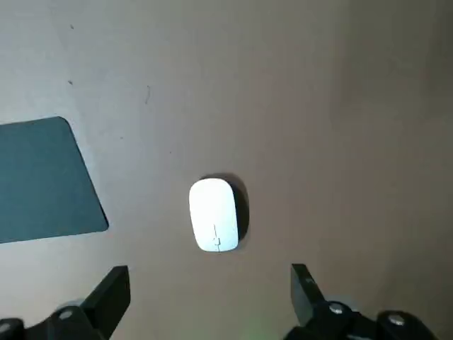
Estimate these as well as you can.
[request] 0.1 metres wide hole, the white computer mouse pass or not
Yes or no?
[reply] yes
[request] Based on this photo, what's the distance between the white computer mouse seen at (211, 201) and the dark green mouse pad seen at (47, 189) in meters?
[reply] approx. 0.22 metres
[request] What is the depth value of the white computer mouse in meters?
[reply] approx. 0.34 metres
